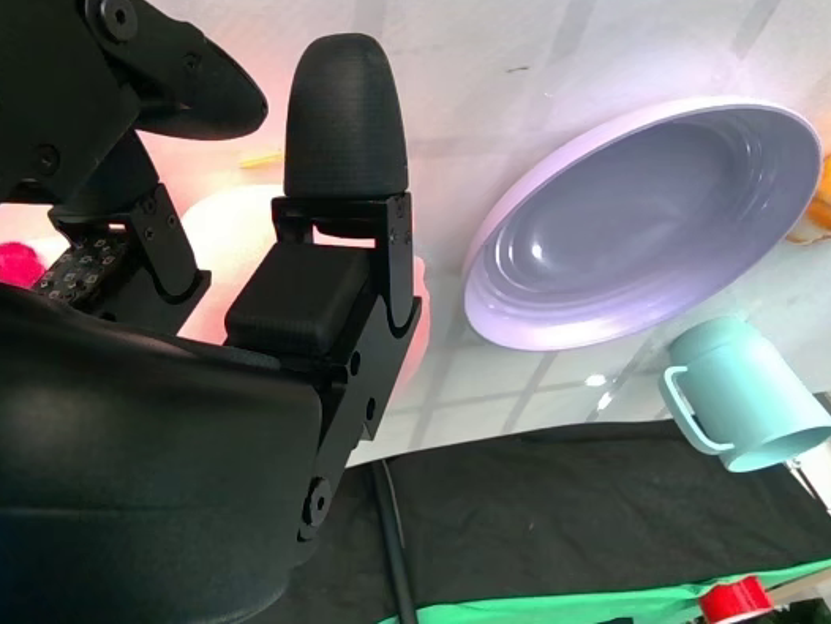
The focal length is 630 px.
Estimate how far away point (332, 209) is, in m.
0.133
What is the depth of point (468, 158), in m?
0.303
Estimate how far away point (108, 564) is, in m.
0.064
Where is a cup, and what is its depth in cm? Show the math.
Location: (751, 405)
Edge pixels: (689, 440), (784, 362)
Apparent size = √((784 − 689)² + (440 − 362)²) = 123 px
True size ≈ 9.1 cm
Depth = focal length × true size ÷ apparent size = 630 × 9.1 ÷ 123 = 46.6 cm
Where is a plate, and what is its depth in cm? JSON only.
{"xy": [648, 229], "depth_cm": 37.6}
